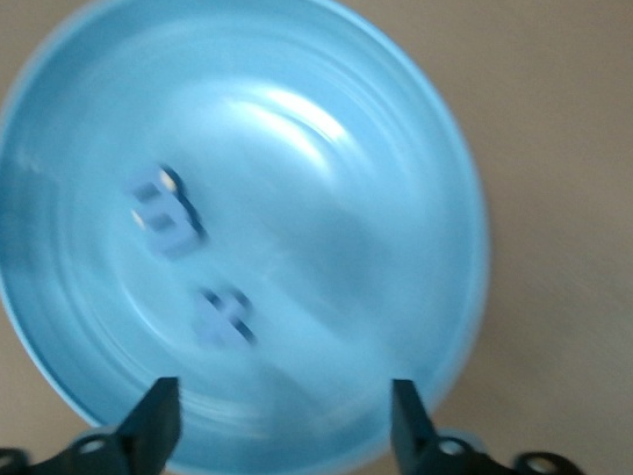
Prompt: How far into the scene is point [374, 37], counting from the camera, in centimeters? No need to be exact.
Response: Somewhere near 15 centimeters.

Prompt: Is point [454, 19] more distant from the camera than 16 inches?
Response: no

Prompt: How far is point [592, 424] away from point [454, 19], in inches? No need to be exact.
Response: I'd say 7 inches.

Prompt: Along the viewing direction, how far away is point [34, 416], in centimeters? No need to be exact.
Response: It's 23 centimeters away.

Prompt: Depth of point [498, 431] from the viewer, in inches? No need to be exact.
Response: Depth: 8 inches.

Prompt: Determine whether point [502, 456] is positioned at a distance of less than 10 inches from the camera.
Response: yes

